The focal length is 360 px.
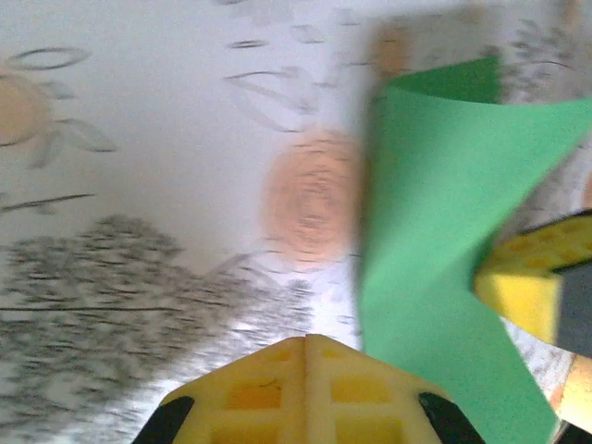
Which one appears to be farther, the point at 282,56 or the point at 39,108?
the point at 282,56

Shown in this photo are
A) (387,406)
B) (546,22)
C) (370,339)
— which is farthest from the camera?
(546,22)

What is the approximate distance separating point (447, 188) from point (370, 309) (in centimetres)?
5.4

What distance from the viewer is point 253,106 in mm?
93

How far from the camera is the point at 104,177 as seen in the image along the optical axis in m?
0.08

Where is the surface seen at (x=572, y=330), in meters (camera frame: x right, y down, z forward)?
(0.118, 0.047, 0.154)

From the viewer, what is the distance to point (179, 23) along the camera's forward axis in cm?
7.8

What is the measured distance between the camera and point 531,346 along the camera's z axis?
0.856 feet

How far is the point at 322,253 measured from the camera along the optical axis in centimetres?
11.8

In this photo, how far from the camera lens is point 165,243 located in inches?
3.42

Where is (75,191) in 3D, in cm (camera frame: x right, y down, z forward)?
(-4.6, -0.6, 7.3)

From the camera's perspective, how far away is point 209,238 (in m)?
0.09

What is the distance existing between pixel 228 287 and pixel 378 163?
0.06m

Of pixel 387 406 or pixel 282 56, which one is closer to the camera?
pixel 387 406

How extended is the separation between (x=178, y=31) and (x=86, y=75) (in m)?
0.02

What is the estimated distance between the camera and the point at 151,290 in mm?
87

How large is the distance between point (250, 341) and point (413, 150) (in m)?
0.08
